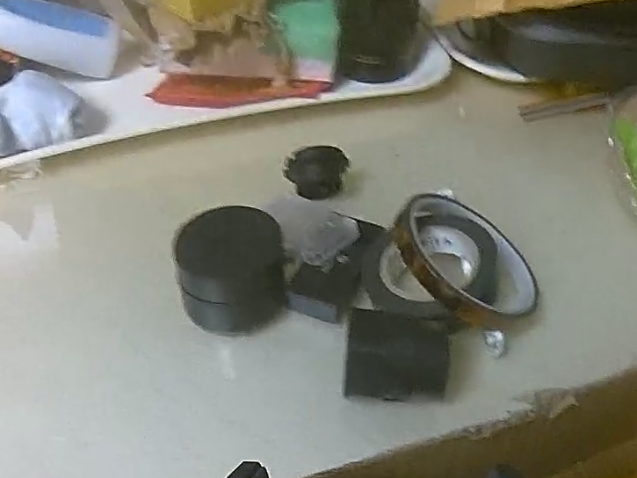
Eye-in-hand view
Operator: What distance separates the black tape roll at (396,357) from the camera? Reply in plain English.
Robot: 28.7 cm, roughly.
Operator: What distance separates the white tray at (119,98) from the camera? Reply in plain English.
Robot: 46.6 cm, roughly.
Operator: How much is the width of the black tape roll at (396,357)? Reply in plain English.
Robot: Looks like 4.6 cm.
